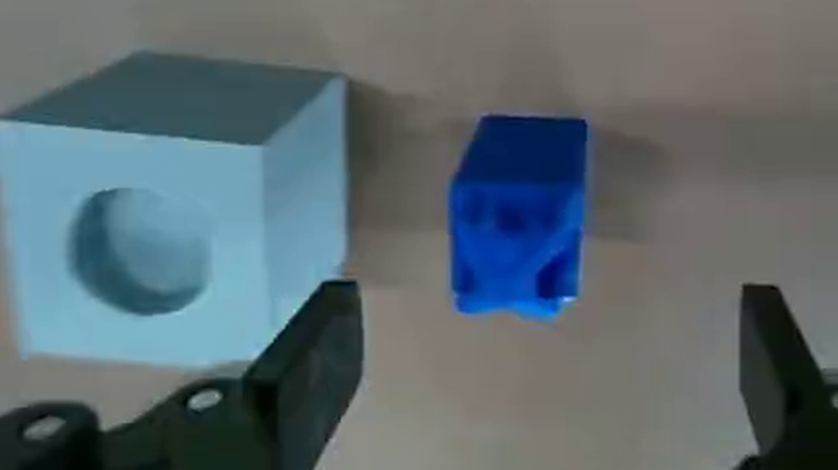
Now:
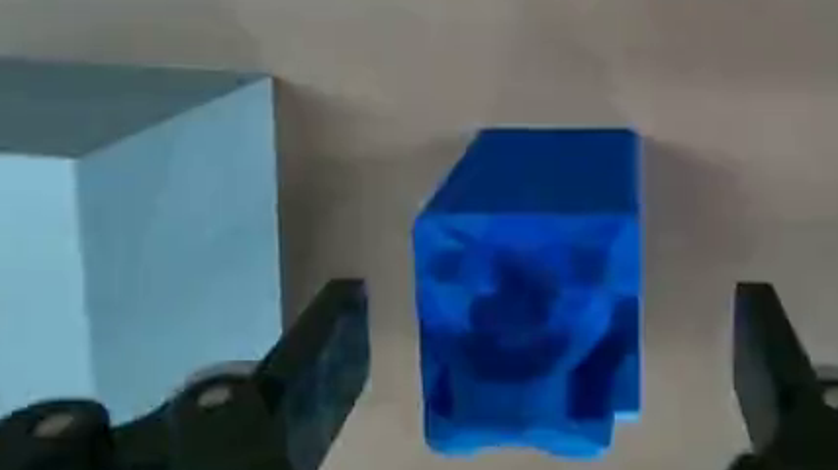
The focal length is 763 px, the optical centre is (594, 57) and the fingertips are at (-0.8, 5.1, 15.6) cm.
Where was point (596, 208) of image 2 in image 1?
[558, 178]
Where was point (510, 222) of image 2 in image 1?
[507, 186]
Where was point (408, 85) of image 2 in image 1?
[436, 82]
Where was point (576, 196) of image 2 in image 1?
[546, 171]
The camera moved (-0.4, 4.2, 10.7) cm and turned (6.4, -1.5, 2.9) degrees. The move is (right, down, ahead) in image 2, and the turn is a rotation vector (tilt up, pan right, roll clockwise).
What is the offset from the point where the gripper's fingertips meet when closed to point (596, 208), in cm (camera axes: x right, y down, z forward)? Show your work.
Match in image 1: (558, 178)
Lens distortion: small
Corrected for the turn = (558, 178) rotated by (-6.4, 1.5, -2.9) degrees = (586, 268)
Parallax in y = 268 - 208 = 60 px
Pixels from centre = 268 - 57 = 211 px
Depth = (focal length × move down - pixels from centre × move ahead) / parallax = (763 × 4.2 - 211 × 10.7) / 60 = (3204.6 - 2257.7) / 60 = 946.9 / 60 = 15.8 cm
Right of the camera = (x - centre x) × depth / focal length = (596 - 594) × 15.8 / 763 = 0.0 cm
Down from the camera = (y - centre y) × depth / focal length = (208 - 57) × 15.8 / 763 = 3.1 cm
Offset = (right, down, depth) - fingertips = (0.0, 3.1, 15.8) - (-0.8, 5.1, 15.6) = (0.8, -2.0, 0.2) cm
Between the fingers? no
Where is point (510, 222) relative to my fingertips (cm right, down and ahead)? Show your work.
Match in image 1: (507, 186)
Lens distortion: small
Corrected for the turn = (507, 186) rotated by (-6.4, 1.5, -2.9) degrees = (534, 279)
Parallax in y = 279 - 222 = 57 px
Pixels from centre = 279 - 57 = 222 px
Depth = (focal length × move down - pixels from centre × move ahead) / parallax = (763 × 4.2 - 222 × 10.7) / 57 = (3204.6 - 2375.4) / 57 = 829.2 / 57 = 14.5 cm
Right of the camera = (x - centre x) × depth / focal length = (510 - 594) × 14.5 / 763 = -1.6 cm
Down from the camera = (y - centre y) × depth / focal length = (222 - 57) × 14.5 / 763 = 3.1 cm
Offset = (right, down, depth) - fingertips = (-1.6, 3.1, 14.5) - (-0.8, 5.1, 15.6) = (-0.8, -2.0, -1.1) cm
Between the fingers? no
